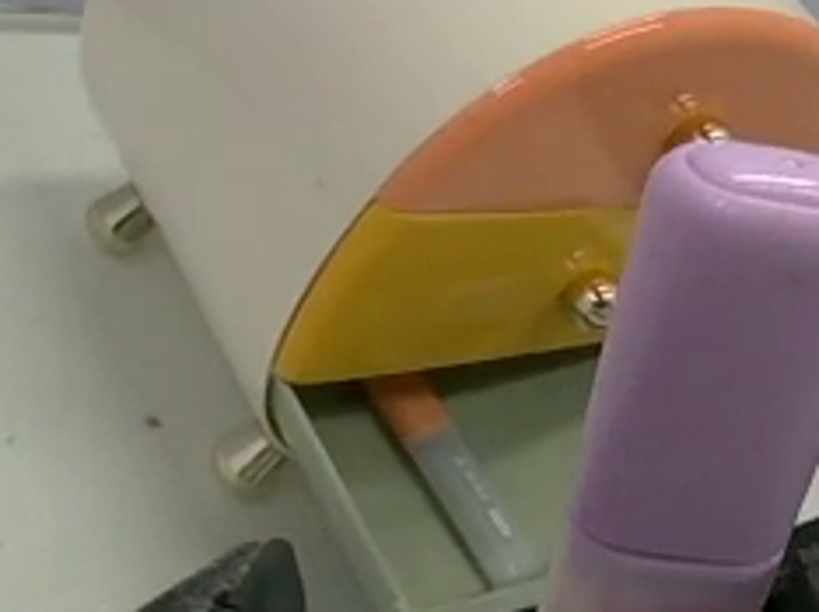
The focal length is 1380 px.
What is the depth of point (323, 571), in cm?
53.0
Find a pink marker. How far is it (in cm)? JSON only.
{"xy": [768, 243], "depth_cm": 11.5}
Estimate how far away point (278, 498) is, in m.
0.54
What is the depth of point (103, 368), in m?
0.53
